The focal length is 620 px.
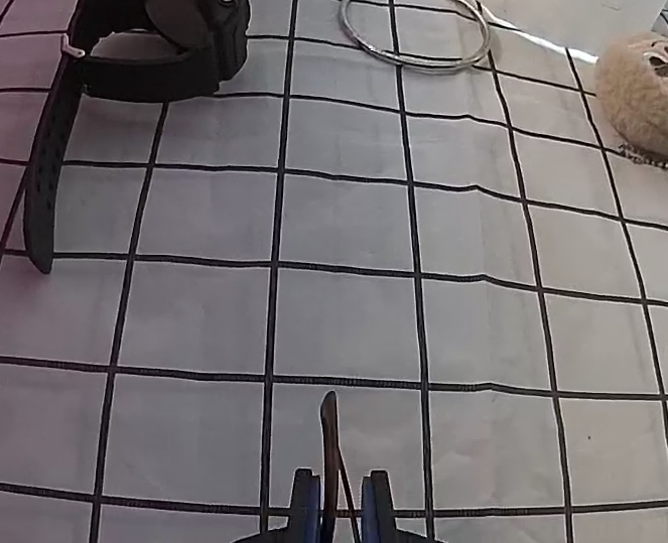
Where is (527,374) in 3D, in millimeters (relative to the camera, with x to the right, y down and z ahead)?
(63, 33, 192)

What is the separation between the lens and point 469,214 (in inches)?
8.70

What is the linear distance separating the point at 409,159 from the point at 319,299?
7.1cm

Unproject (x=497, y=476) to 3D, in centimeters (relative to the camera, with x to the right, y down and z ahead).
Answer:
(4.9, 6.0, 17.3)

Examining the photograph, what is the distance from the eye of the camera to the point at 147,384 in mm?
172

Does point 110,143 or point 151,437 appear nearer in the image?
point 151,437

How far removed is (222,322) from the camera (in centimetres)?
18.5

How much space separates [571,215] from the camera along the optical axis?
0.232 metres

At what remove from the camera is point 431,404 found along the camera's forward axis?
0.181 m

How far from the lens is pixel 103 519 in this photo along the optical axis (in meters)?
0.150

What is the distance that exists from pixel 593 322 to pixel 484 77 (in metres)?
0.124

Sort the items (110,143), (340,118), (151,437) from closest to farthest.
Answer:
(151,437) < (110,143) < (340,118)

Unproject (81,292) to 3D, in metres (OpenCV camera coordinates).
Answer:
(-0.080, 0.005, 0.184)

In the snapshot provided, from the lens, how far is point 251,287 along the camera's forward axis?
7.60 inches

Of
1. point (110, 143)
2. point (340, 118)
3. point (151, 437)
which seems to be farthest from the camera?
point (340, 118)

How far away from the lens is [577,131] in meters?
0.259

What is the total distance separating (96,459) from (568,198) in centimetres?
19.7

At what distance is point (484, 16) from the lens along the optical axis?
292mm

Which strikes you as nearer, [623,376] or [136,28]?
[623,376]

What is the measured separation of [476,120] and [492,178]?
0.103 feet

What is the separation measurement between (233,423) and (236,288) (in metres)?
0.044

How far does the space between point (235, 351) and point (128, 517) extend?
5.8 cm
